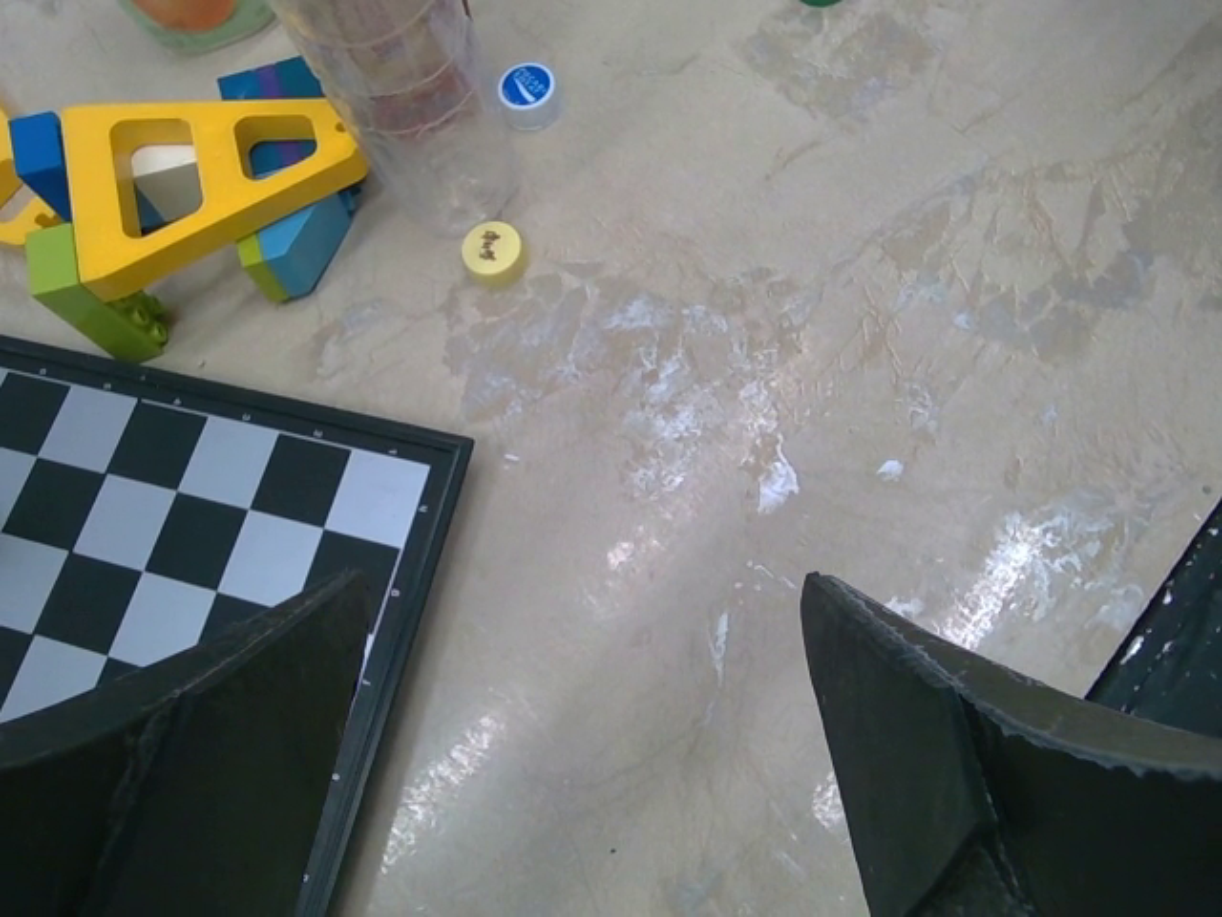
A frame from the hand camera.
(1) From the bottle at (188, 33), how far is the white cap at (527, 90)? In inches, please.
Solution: 7.8
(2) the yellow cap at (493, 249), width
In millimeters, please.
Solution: 30
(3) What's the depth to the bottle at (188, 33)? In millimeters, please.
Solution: 399
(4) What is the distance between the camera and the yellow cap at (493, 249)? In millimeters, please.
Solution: 347
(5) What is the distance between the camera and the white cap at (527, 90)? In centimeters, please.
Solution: 36.7
